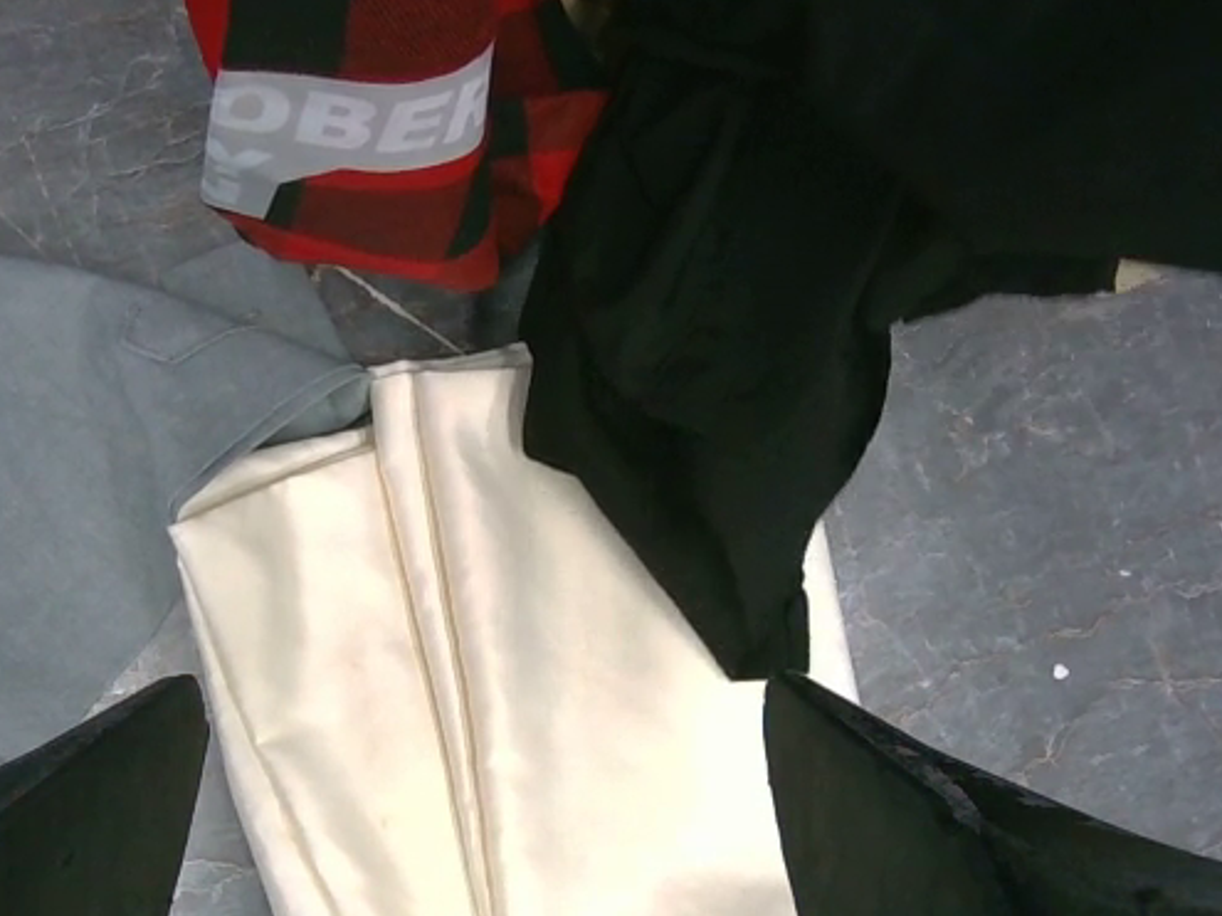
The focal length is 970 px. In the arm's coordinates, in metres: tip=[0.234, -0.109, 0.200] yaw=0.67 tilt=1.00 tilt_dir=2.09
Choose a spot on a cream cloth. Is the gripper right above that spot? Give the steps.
Cream cloth: pixel (497, 766)
Where the gripper would land: (364, 683)
Error right in the picture ~ 0.045 m
Error up in the picture ~ -0.028 m
Picture right, in the arm's axes = (cos(yaw), sin(yaw)) = (cos(0.67), sin(0.67)) = (0.784, 0.621)
Picture up, in the arm's axes = (-sin(yaw), cos(yaw)) = (-0.621, 0.784)
Move = error right * picture right + error up * picture up = 0.045 * (0.784, 0.621) + (-0.028) * (-0.621, 0.784) = (0.053, 0.006) m
New position = tip + move = (0.234, -0.109) + (0.053, 0.006) = (0.287, -0.103) m
Length of the move = sqrt(0.053**2 + 0.006**2) = 0.053 m
Lined up (within 0.02 m)? 0.053 >= 0.02, so no
